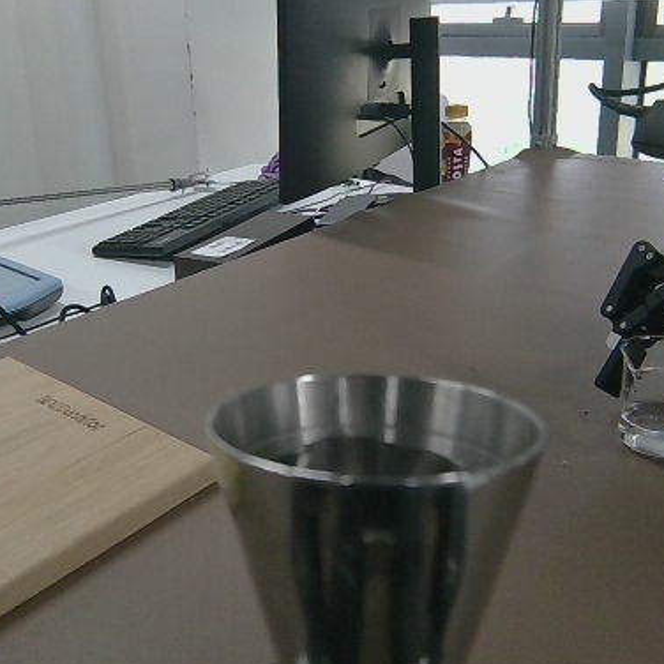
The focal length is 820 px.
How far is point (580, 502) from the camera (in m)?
0.464
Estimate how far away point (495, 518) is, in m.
0.102
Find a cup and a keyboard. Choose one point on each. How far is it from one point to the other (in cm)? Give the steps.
Cup: at (375, 490), depth ≈ 9.9 cm
Keyboard: at (182, 228), depth ≈ 130.3 cm
Offset in the image plane ≈ 21.0 cm
Depth offset = 130.3 - 9.9 = 120.4 cm
Straight-line distance = sqrt(offset in the image plane^2 + depth offset^2) = sqrt(21.0^2 + 120.4^2) = 122.2 cm
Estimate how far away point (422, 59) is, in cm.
113.6
